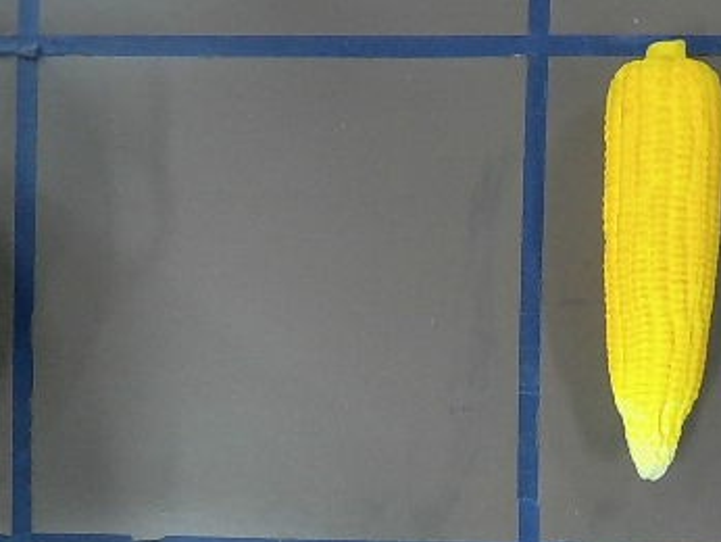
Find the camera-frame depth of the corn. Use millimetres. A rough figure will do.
403 mm

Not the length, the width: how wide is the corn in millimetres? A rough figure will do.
46 mm

